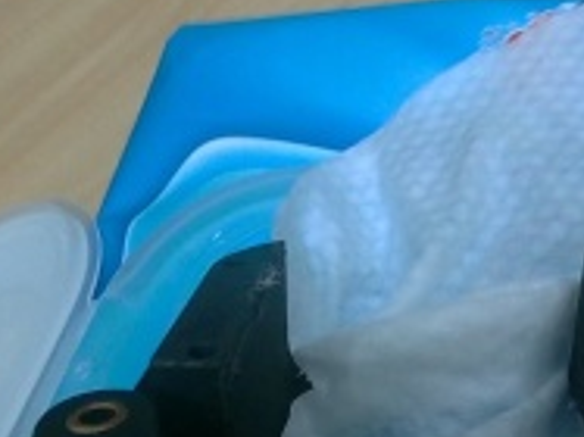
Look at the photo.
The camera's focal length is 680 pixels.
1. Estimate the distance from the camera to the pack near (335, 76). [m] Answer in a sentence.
In this image, the depth of the pack near (335, 76) is roughly 0.144 m.
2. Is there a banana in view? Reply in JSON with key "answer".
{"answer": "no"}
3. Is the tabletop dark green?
No, the surface is a light tan wood color.
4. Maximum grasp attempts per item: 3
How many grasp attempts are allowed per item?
Up to 3 grasp attempts are allowed per item.
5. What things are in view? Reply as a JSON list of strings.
["white textured soft item", "blue pack", "clear plastic rim", "whitish rounded flap", "black gripper parts", "light wood-colored surface"]
